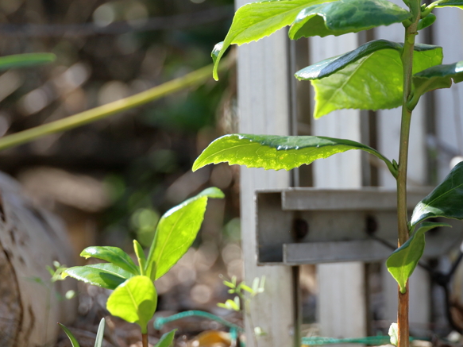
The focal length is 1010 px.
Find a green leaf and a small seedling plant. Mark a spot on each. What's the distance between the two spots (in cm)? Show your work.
Green leaf: pixel (277, 151), depth ≈ 55.7 cm
Small seedling plant: pixel (405, 88), depth ≈ 55.4 cm
Gap in the image plane ≈ 7.8 cm
Depth gap = 55.7 − 55.4 = 0.3 cm
Total distance = √(gap in the image plane² + depth gap²) = √(7.8² + 0.3²) = 7.8 cm
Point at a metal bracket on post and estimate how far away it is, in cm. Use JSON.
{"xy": [337, 226], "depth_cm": 72.7}
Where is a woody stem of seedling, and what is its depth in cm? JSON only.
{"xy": [402, 206], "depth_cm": 56.2}
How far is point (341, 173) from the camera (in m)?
0.798
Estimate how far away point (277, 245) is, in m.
0.679
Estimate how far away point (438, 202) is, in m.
0.551
